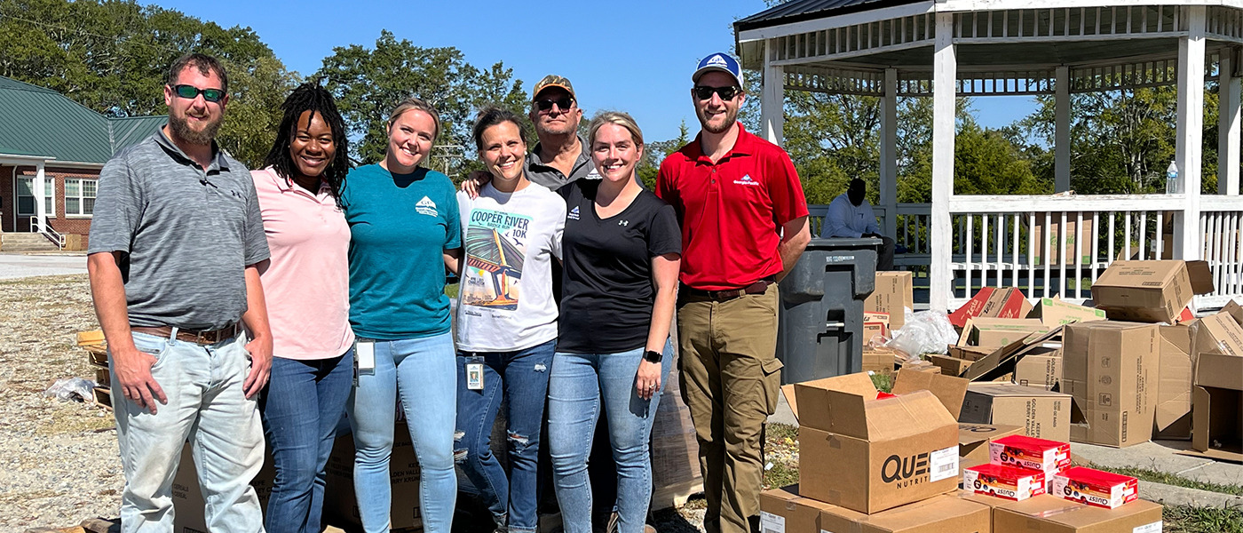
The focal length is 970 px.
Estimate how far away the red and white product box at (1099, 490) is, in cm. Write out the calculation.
Endpoints: (1052, 479), (1138, 496)
True size ≈ 30.8 cm
Apparent size = √((1138 − 1052)² + (496 − 479)²) = 88 px
Depth = focal length × true size ÷ apparent size = 970 × 30.8 ÷ 88 = 339.5 cm
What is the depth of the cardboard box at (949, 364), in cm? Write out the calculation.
Endpoints: (927, 356), (969, 366)
True size ≈ 31.0 cm
Apparent size = √((969 − 927)² + (366 − 356)²) = 43 px
Depth = focal length × true size ÷ apparent size = 970 × 31.0 ÷ 43 = 699.3 cm
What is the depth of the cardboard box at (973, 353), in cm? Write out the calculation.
Endpoints: (948, 345), (998, 348)
True size ≈ 37.5 cm
Apparent size = √((998 − 948)² + (348 − 345)²) = 50 px
Depth = focal length × true size ÷ apparent size = 970 × 37.5 ÷ 50 = 727.5 cm
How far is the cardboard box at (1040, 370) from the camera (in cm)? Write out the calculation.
Endpoints: (1014, 371), (1061, 370)
True size ≈ 30.9 cm
Apparent size = √((1061 − 1014)² + (371 − 370)²) = 47 px
Depth = focal length × true size ÷ apparent size = 970 × 30.9 ÷ 47 = 637.7 cm
